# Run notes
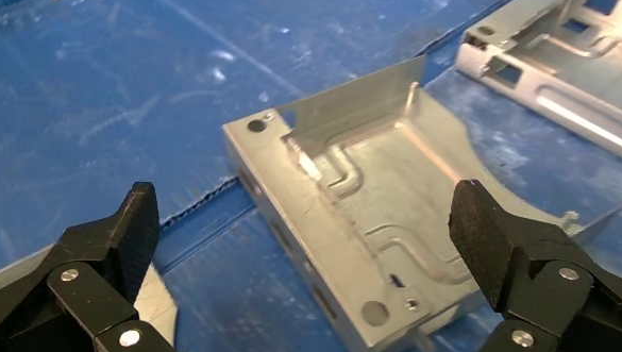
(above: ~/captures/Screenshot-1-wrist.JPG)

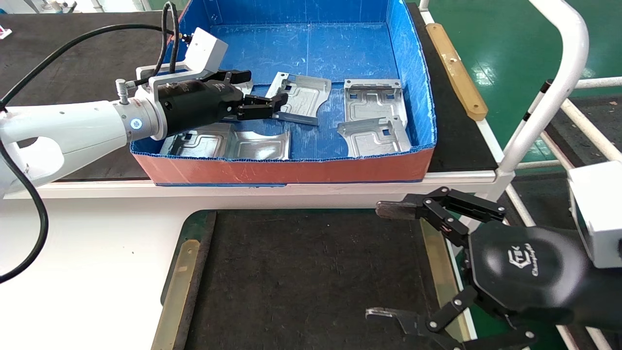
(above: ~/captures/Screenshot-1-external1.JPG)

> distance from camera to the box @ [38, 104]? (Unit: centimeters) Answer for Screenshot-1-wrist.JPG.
24.0 centimetres.
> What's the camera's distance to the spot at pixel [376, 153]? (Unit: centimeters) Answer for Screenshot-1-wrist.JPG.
22.1 centimetres.
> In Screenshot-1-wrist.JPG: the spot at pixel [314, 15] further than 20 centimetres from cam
Yes.
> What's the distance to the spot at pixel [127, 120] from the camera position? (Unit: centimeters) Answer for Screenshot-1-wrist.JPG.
23.3 centimetres.
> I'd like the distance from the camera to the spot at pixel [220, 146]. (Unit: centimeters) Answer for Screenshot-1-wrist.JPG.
22.2 centimetres.
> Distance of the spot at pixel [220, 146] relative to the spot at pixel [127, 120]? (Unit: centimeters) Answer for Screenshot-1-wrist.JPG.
5.4 centimetres.
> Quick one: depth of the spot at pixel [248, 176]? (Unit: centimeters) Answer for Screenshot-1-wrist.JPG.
18.8 centimetres.
